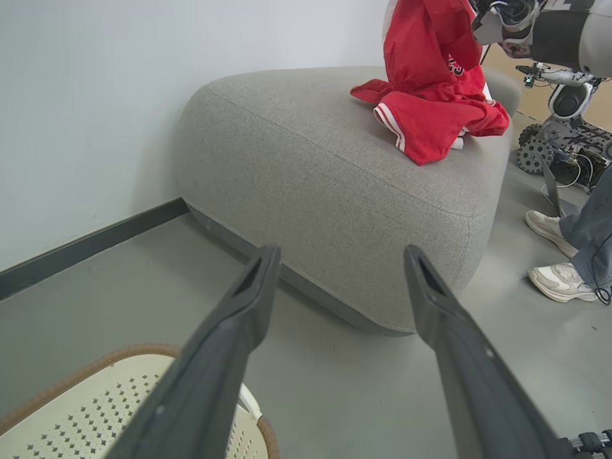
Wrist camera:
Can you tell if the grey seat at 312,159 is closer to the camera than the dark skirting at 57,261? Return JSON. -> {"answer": true}
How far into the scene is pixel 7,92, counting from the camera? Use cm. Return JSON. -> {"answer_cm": 39.0}
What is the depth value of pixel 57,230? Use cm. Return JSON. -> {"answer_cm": 53.1}
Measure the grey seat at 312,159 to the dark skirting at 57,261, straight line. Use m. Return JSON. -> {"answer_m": 0.468}
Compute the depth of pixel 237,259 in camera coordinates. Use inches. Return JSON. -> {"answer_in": 26.6}
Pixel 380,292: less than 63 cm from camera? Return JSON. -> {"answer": true}
